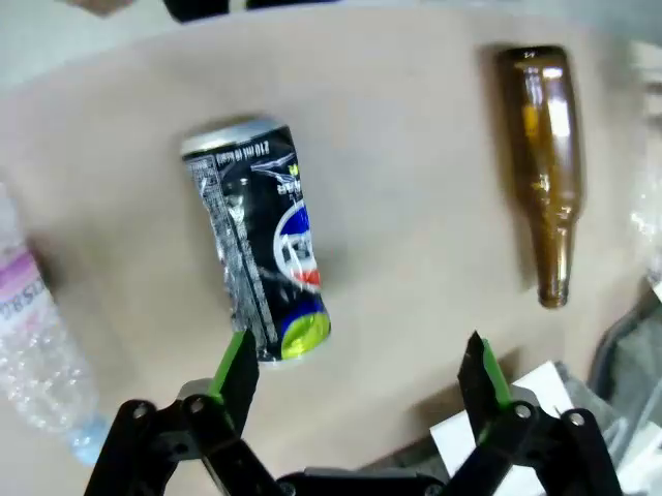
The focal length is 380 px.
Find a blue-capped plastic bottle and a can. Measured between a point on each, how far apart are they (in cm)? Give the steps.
Blue-capped plastic bottle: pixel (47, 381), depth: about 15.6 cm
Can: pixel (242, 165), depth: about 14.9 cm
Difference in the image plane: about 16.0 cm
Depth difference = 15.6 - 14.9 = 0.7 cm
Total distance = sqrt(difference in the image plane^2 + depth difference^2) = sqrt(16.0^2 + 0.7^2) = 16.0 cm
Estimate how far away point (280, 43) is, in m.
0.18
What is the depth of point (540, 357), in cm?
32.5
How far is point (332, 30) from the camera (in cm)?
18.4
